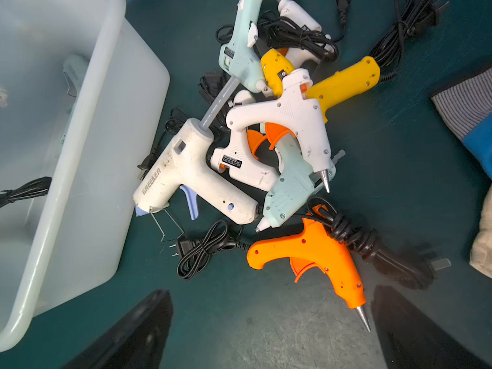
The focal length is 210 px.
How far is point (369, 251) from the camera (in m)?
0.213
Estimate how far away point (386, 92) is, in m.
0.267
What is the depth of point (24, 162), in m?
0.392
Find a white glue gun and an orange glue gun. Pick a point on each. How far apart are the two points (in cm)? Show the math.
White glue gun: at (179, 167), depth ≈ 28.0 cm
Orange glue gun: at (311, 249), depth ≈ 24.3 cm
Offset in the image plane ≈ 18.7 cm
Depth offset = 28.0 - 24.3 = 3.7 cm
Total distance = √(offset in the image plane² + depth offset²) = √(18.7² + 3.7²) = 19.1 cm
